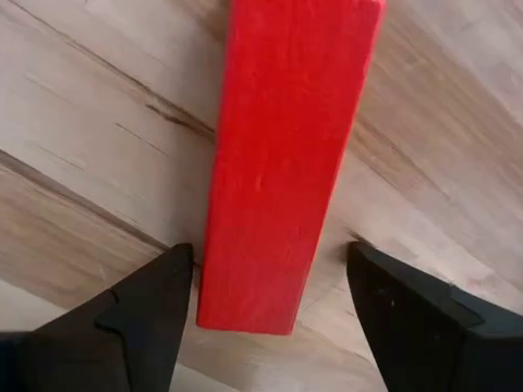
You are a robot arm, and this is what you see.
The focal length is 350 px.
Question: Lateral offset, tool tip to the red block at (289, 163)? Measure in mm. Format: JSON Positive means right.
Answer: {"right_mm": 1}

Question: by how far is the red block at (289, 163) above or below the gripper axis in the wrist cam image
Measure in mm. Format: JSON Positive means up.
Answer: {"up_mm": 35}

